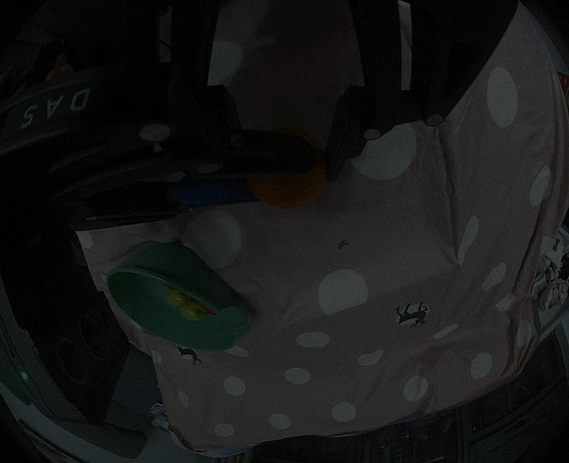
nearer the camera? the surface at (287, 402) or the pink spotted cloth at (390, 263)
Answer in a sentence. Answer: The pink spotted cloth at (390, 263) is in front.
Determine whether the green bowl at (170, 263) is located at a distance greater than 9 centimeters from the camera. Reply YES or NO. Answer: YES.
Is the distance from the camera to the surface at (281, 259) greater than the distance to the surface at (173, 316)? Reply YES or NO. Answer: NO.
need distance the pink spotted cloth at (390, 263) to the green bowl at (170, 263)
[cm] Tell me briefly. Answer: ~26.0 centimeters
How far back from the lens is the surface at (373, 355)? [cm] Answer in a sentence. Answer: I'd estimate 43.1 centimeters.
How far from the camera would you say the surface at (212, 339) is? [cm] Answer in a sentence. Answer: That's 31.3 centimeters.
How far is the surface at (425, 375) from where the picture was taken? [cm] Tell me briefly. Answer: Looks like 36.1 centimeters.
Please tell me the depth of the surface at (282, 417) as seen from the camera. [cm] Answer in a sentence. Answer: That's 46.8 centimeters.
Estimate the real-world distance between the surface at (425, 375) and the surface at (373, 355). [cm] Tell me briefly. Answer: Close to 15.9 centimeters.
